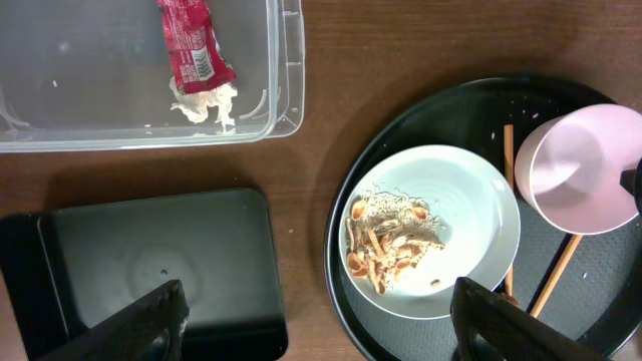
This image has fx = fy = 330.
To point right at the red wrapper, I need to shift 108 mm to the left and 34 mm up.
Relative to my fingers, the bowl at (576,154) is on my right.
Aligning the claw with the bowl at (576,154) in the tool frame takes 266 mm to the right and 51 mm down.
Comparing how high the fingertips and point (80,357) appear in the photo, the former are higher.
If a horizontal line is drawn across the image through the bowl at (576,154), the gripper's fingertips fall below it.
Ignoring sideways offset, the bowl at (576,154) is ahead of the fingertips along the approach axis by 244 mm.
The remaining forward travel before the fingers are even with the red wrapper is 235 mm.
